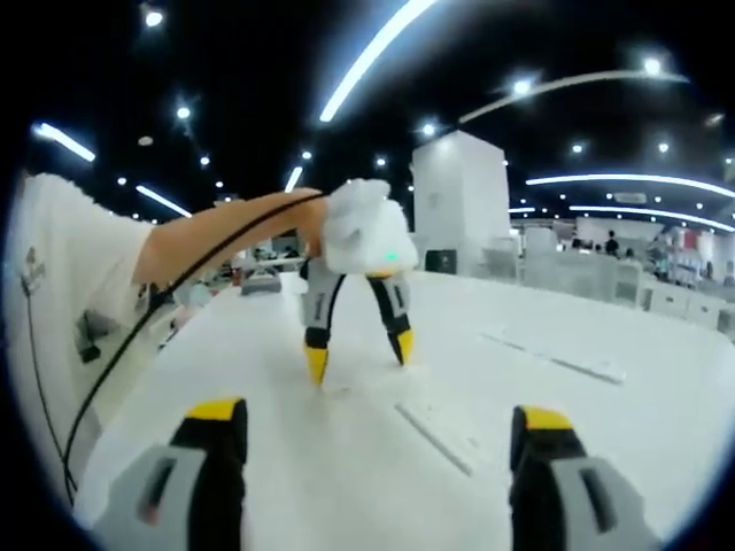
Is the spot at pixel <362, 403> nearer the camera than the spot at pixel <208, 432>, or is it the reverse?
the spot at pixel <208, 432>
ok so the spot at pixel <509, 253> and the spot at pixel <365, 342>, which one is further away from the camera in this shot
the spot at pixel <509, 253>
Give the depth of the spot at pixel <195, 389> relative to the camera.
roughly 21.3 centimetres
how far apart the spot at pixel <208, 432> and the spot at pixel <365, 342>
roughly 32.3 centimetres
